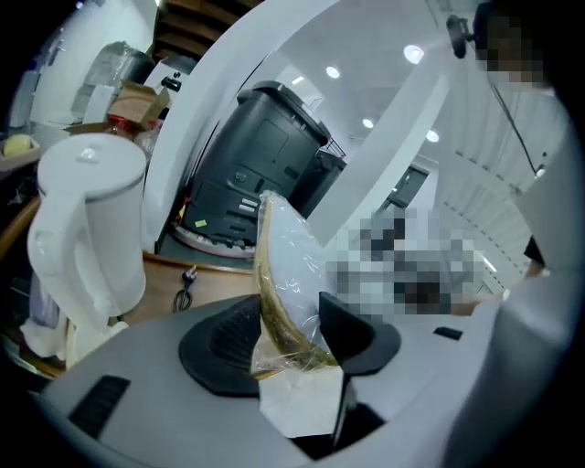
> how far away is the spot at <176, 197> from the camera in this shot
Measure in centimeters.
About 77.2 centimeters.
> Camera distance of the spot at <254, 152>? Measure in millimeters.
About 610 millimeters.
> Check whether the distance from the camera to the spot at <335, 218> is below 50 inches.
Yes.
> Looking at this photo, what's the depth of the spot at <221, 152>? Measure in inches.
About 22.6 inches.
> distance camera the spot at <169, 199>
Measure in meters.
About 0.579 meters.
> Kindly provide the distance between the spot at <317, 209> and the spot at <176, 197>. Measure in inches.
About 37.7 inches.
